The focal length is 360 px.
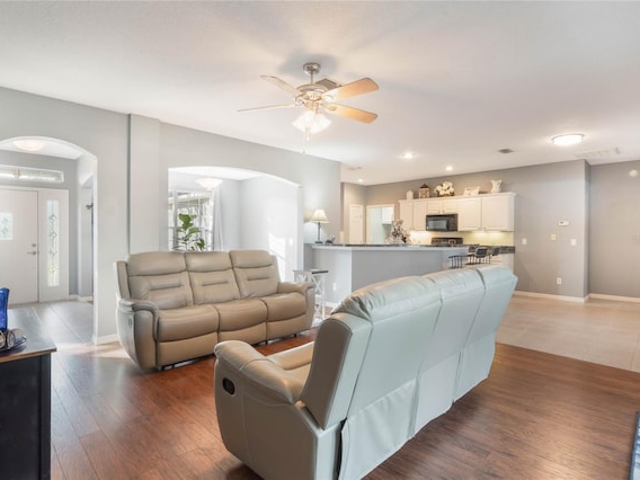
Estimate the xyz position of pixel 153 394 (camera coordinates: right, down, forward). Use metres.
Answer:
(-1.34, 1.24, 2.84)

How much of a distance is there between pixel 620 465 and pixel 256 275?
3.67m

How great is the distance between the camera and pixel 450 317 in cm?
210

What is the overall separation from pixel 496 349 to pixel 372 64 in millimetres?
3270

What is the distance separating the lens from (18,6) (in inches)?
87.1

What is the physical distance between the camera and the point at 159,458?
204 centimetres

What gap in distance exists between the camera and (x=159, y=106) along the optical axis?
4.02 meters

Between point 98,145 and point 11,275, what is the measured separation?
3918 millimetres

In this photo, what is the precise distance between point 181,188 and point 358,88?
609 centimetres

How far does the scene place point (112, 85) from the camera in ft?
11.2

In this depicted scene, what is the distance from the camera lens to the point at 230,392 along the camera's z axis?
1901 millimetres

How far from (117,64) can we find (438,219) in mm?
6957

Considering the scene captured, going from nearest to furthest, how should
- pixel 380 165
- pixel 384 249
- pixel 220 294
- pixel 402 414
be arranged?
pixel 402 414 < pixel 220 294 < pixel 384 249 < pixel 380 165

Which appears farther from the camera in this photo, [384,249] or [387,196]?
[387,196]

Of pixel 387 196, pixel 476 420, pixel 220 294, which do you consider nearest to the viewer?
pixel 476 420

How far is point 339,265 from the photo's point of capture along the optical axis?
240 inches

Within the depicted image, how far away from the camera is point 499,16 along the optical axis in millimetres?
2328

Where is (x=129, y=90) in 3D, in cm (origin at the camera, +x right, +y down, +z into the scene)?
(-192, -150, 355)

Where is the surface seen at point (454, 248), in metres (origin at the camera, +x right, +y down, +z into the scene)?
(2.37, 0.15, 6.40)

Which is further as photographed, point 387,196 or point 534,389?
point 387,196

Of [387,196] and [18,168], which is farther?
[387,196]

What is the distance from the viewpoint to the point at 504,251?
7389mm

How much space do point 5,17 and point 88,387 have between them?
9.14 feet
